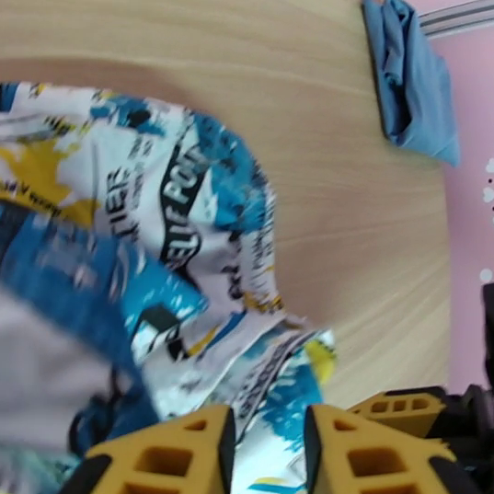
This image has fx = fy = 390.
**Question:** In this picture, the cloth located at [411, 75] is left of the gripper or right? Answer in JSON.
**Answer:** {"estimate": "right"}

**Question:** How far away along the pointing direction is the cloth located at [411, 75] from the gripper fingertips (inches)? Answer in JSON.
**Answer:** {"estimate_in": 13.5}

